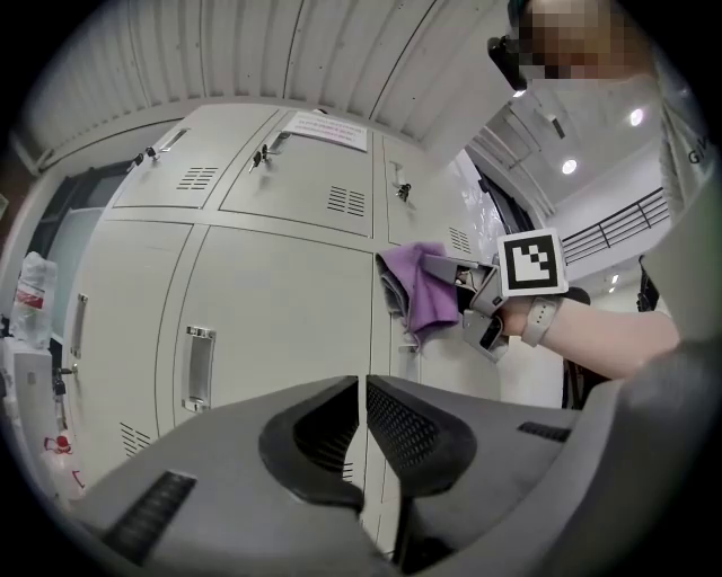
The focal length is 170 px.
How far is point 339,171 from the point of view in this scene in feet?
1.04

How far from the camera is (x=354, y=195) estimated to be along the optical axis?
0.31 metres

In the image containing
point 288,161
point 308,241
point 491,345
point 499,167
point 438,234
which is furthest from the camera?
point 499,167

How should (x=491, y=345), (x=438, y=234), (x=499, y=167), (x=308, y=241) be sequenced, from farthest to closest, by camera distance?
(x=499, y=167)
(x=438, y=234)
(x=308, y=241)
(x=491, y=345)

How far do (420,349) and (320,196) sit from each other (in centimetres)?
31.7

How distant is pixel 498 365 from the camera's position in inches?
12.59

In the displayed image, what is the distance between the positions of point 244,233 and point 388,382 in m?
0.27

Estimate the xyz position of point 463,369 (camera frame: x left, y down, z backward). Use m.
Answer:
(-0.195, 0.156, -0.280)

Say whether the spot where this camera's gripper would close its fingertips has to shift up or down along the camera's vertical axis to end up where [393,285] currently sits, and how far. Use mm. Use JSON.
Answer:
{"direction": "up", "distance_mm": 57}

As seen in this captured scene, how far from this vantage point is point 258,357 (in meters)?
0.18

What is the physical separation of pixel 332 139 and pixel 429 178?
293 millimetres

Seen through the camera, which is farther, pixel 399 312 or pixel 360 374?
pixel 399 312

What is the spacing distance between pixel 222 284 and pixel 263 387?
14.2 cm

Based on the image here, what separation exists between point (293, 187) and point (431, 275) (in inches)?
11.06

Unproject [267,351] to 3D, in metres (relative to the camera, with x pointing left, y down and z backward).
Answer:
(0.116, 0.078, -0.189)

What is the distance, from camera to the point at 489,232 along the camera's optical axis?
59.8 cm

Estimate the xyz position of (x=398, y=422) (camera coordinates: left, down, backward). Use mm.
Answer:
(-19, 68, -72)

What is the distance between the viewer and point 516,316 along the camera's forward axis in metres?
0.16

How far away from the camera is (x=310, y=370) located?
0.20 meters

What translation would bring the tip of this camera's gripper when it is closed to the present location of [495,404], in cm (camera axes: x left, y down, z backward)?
(-5.3, 0.0, 5.3)

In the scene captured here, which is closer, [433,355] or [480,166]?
[433,355]

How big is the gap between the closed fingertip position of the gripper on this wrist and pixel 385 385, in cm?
2.0

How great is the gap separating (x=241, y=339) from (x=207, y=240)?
0.16 meters

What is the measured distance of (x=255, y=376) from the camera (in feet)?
0.57

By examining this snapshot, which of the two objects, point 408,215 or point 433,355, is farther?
point 408,215

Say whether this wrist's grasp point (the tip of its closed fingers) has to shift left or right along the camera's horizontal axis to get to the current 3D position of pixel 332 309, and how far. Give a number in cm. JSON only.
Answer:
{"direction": "left", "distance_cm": 4.8}

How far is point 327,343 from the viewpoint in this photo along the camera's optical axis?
217 millimetres
